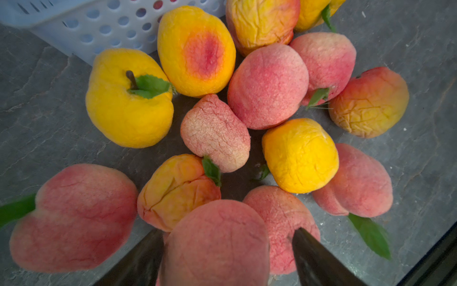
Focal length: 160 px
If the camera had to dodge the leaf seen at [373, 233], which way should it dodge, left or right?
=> left
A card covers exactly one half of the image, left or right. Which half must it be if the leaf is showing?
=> left
